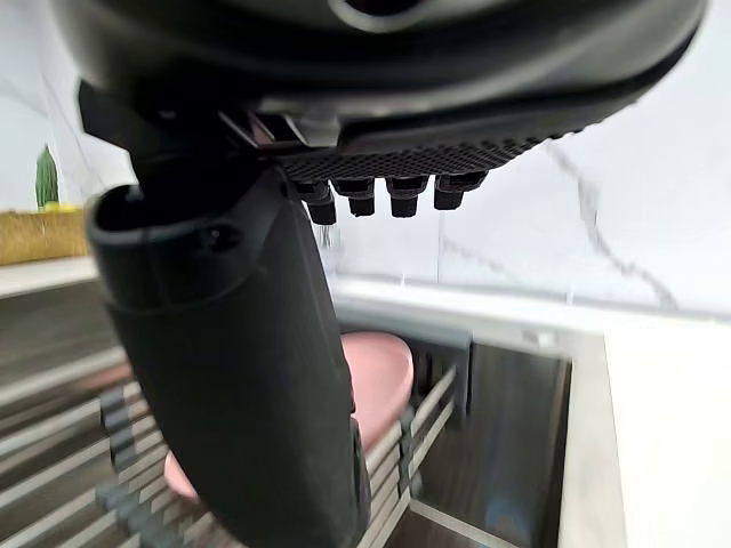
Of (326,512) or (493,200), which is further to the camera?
(493,200)

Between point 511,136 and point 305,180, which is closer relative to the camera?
point 511,136

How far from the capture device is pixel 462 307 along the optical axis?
436 mm

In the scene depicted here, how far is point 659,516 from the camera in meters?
0.171

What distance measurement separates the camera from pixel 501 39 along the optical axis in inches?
1.67

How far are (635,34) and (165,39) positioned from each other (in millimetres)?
57

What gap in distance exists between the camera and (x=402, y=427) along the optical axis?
0.735 ft

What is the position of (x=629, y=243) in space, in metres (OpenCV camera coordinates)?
(0.279, -0.037, 0.376)

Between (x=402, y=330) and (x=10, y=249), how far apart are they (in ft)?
2.760

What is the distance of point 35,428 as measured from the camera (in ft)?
0.816

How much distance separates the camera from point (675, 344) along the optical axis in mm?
333

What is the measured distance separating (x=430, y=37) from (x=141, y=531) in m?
0.340

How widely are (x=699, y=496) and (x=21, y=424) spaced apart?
0.434 metres

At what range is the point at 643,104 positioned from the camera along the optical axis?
34.5 centimetres

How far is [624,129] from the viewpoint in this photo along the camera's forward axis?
1.172ft

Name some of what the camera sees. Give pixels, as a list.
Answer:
- pink dish (384, 370)

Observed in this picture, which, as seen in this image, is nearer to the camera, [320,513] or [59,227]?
[320,513]

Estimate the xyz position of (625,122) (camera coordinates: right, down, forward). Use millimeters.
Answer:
(260, -160, 356)
